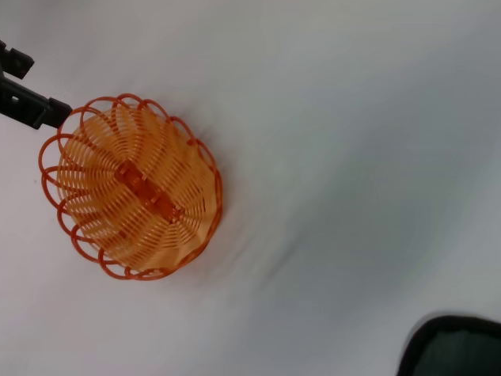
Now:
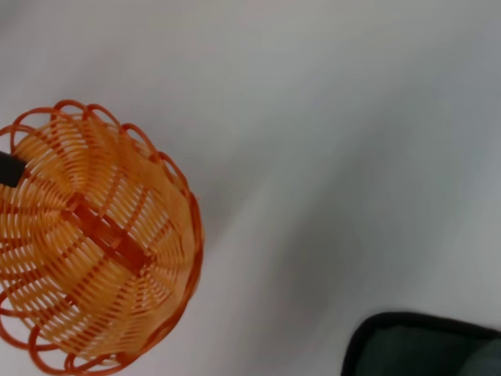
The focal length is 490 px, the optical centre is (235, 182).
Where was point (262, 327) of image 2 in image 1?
[317, 319]
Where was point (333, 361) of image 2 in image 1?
[389, 360]
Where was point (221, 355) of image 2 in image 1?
[272, 342]
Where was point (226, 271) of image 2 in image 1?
[283, 258]
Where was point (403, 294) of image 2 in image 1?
[468, 298]
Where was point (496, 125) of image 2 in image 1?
out of view
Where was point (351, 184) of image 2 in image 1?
[423, 180]
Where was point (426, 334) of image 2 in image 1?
[490, 341]
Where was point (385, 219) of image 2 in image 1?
[456, 220]
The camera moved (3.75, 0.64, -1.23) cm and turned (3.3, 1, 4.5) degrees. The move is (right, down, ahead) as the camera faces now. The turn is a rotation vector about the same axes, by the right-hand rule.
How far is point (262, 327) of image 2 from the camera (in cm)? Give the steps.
In image 1: (317, 319)
Lens distortion: small
Without the rotation = (317, 319) rotated by (-3.3, -1, -4.5) degrees = (321, 343)
Parallax in x = 321 - 262 = 59 px
Pixels from centre = 321 - 235 = 86 px
Depth = (focal length * move right - pixels from centre * move ahead) / parallax = (490 * 3.75 - 86 * (-1.23)) / 59 = (1837.5 - (-105.78)) / 59 = 1943.28 / 59 = 32.9 cm
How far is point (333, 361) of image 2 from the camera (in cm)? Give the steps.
In image 1: (389, 360)
Lens distortion: small
Without the rotation = (389, 360) rotated by (-3.3, -1, -4.5) degrees = (398, 379)
Parallax in x = 398 - 333 = 65 px
Pixels from centre = 398 - 235 = 163 px
Depth = (focal length * move right - pixels from centre * move ahead) / parallax = (490 * 3.75 - 163 * (-1.23)) / 65 = (1837.5 - (-200.49)) / 65 = 2037.99 / 65 = 31.4 cm
